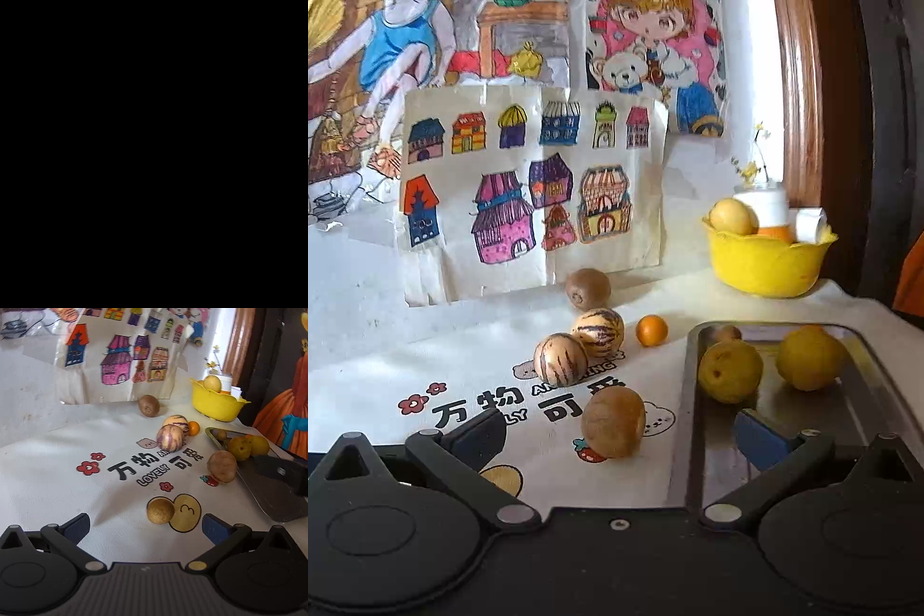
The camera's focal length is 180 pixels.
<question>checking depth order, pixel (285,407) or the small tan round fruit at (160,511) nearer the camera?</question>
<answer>The small tan round fruit at (160,511)</answer>
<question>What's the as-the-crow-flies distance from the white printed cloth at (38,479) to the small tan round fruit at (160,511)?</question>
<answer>Approx. 0.153 meters</answer>
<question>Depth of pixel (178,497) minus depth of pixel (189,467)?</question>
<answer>Approx. -0.064 meters</answer>
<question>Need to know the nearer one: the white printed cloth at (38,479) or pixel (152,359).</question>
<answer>The white printed cloth at (38,479)</answer>
